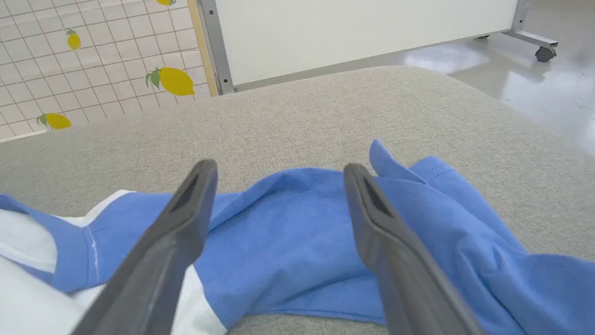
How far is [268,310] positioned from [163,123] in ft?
0.806

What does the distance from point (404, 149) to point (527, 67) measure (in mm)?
1211

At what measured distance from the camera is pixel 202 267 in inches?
7.31

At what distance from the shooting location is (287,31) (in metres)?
1.006

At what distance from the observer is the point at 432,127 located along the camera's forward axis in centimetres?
30.6

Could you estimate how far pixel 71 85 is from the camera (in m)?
0.747

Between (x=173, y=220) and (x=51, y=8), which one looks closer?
(x=173, y=220)

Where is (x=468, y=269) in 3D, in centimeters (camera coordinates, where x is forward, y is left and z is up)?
(15.2, -7.6, -4.5)

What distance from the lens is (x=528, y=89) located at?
1.063 meters

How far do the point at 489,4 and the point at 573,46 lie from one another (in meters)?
0.401

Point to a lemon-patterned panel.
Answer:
(15, 25)

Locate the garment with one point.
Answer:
(294, 246)

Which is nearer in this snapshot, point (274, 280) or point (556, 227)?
point (274, 280)

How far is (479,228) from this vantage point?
0.162m

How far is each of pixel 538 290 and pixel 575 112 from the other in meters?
1.071

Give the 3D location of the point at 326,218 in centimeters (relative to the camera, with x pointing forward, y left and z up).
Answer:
(20.5, -1.8, -3.2)

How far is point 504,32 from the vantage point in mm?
1269

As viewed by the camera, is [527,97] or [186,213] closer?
[186,213]

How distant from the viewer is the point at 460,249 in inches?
6.15
